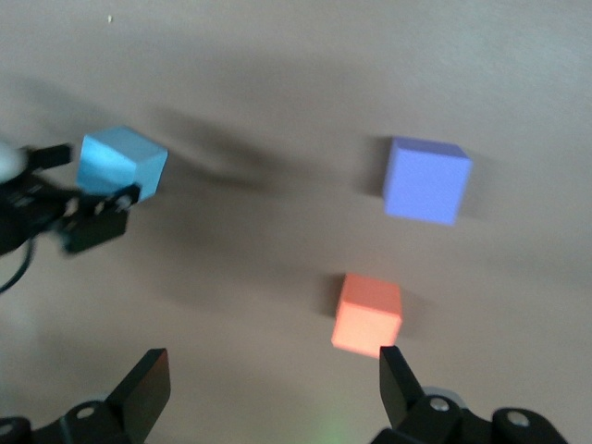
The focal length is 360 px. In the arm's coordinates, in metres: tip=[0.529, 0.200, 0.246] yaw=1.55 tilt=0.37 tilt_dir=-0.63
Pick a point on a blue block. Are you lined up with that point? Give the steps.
Blue block: pixel (428, 171)
Where the gripper would land: (336, 184)
Offset right in the picture: about 0.084 m
Offset up in the picture: about 0.037 m
Picture right, in the arm's axes = (cos(yaw), sin(yaw)) = (cos(1.55), sin(1.55)) = (0.021, 1.000)
Picture up, in the arm's axes = (-sin(yaw), cos(yaw)) = (-1.000, 0.021)
Move = offset right * picture right + offset up * picture up = 0.084 * (0.021, 1.000) + 0.037 * (-1.000, 0.021) = (-0.035, 0.085) m
Goal = tip + move = (0.529, 0.200) + (-0.035, 0.085) = (0.494, 0.285) m
Distance to move = sqrt((-0.035)^2 + 0.085^2) = 0.092 m
Lined up (within 0.02 m)? 0.092 >= 0.02, so no
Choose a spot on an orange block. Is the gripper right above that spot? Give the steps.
Orange block: pixel (368, 321)
Where the gripper would land: (336, 184)
Offset right in the picture: about 0.045 m
Offset up in the picture: about -0.132 m
Picture right, in the arm's axes = (cos(yaw), sin(yaw)) = (cos(1.55), sin(1.55)) = (0.021, 1.000)
Picture up, in the arm's axes = (-sin(yaw), cos(yaw)) = (-1.000, 0.021)
Move = offset right * picture right + offset up * picture up = 0.045 * (0.021, 1.000) + (-0.132) * (-1.000, 0.021) = (0.133, 0.042) m
Goal = tip + move = (0.529, 0.200) + (0.133, 0.042) = (0.662, 0.242) m
Distance to move = sqrt(0.133^2 + 0.042^2) = 0.139 m
Lined up (within 0.02 m)? 0.139 >= 0.02, so no
